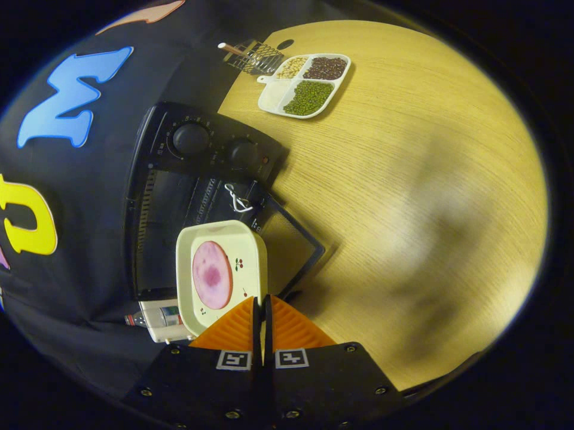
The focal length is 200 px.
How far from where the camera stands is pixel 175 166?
176 mm

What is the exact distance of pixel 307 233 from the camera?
18.6 cm

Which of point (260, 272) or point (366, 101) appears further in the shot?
point (366, 101)

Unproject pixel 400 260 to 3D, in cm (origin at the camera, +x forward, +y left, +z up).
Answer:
(15.9, -11.4, -4.9)

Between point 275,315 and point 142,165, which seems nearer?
point 275,315

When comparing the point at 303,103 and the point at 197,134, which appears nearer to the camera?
the point at 197,134

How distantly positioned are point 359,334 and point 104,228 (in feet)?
2.533

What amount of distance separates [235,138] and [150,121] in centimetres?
10.0

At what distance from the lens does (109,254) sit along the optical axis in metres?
0.467

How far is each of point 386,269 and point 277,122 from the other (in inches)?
11.42

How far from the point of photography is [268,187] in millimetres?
289

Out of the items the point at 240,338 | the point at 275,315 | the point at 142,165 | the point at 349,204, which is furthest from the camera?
the point at 349,204

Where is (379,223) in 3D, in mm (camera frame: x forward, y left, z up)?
(179, -95, -9)

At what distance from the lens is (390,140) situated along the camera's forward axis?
171 millimetres

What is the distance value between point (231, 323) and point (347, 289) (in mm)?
143

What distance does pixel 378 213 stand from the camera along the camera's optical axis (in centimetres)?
18.1

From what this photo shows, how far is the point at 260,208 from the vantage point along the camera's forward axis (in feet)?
0.803

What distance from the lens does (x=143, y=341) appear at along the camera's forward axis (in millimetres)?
648

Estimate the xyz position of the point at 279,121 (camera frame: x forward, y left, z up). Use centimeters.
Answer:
(28.5, 0.7, 17.8)

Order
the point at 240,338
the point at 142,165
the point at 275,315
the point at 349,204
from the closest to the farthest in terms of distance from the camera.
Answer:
the point at 240,338 < the point at 275,315 < the point at 142,165 < the point at 349,204

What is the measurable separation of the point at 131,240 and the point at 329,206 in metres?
0.256

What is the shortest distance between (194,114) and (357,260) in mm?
242

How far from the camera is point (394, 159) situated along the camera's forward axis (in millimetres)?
169
